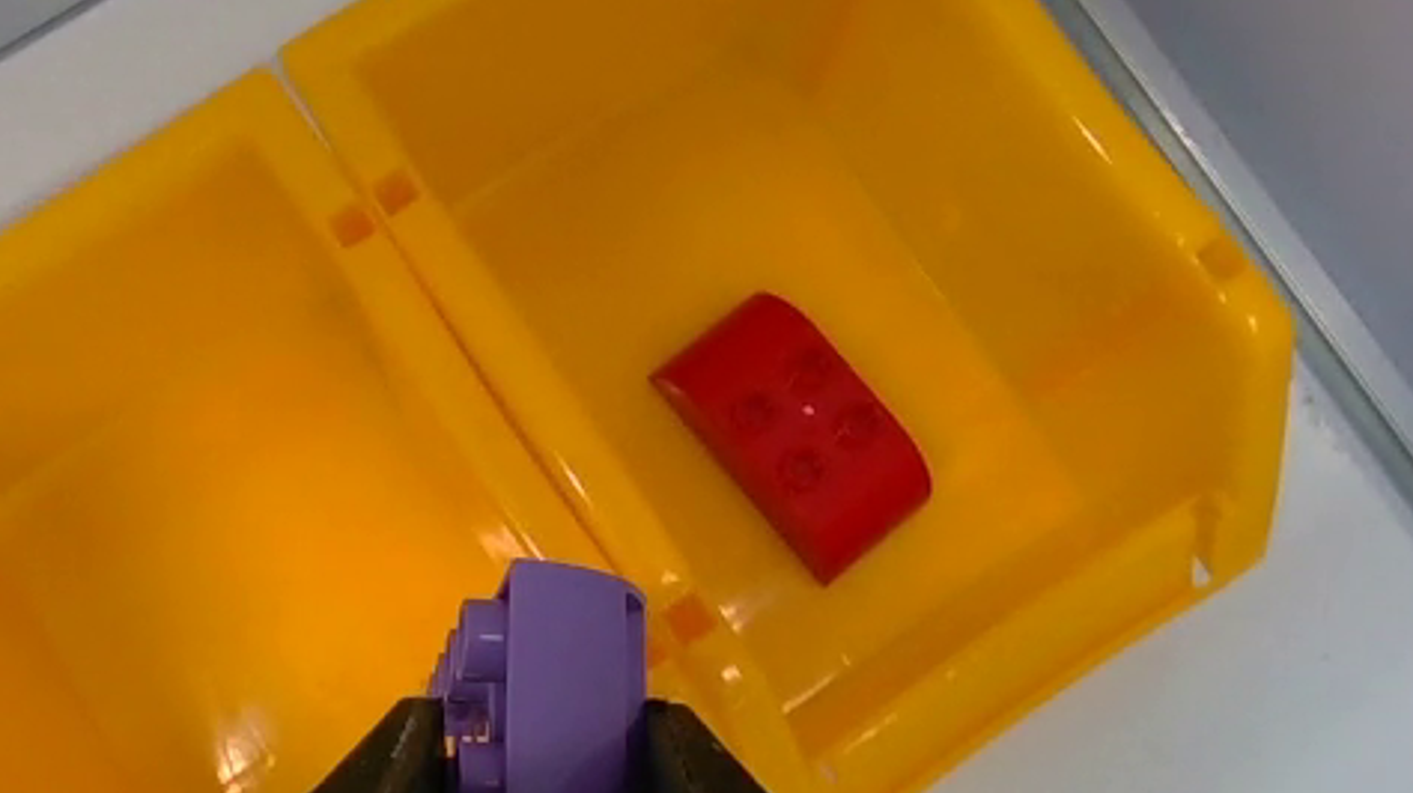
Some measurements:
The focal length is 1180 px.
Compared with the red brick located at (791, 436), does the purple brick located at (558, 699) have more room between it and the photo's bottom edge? No.
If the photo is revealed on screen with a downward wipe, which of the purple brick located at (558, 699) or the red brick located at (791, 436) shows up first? The red brick.
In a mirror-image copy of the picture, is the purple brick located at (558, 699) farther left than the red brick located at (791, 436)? No.
